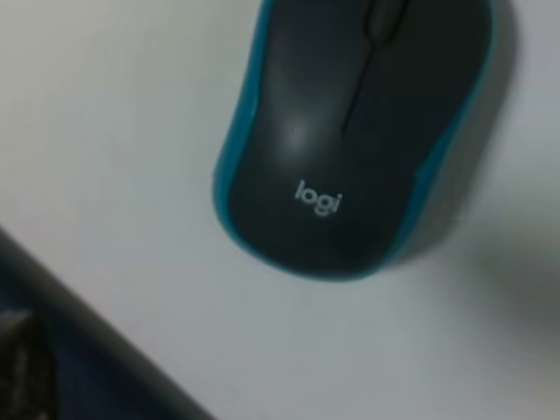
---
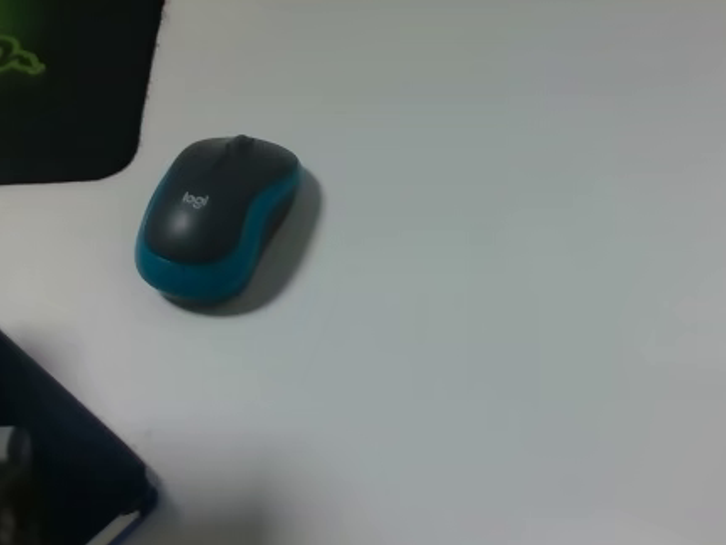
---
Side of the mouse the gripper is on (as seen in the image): right
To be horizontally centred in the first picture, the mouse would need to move left.
